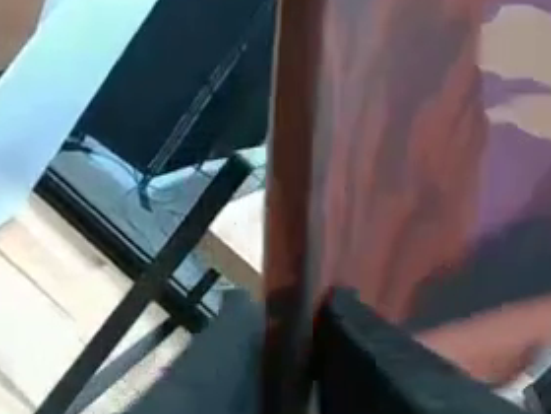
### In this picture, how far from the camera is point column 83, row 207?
approximately 0.516 metres

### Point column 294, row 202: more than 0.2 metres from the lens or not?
no

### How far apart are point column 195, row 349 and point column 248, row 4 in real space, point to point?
approximately 2.751 metres

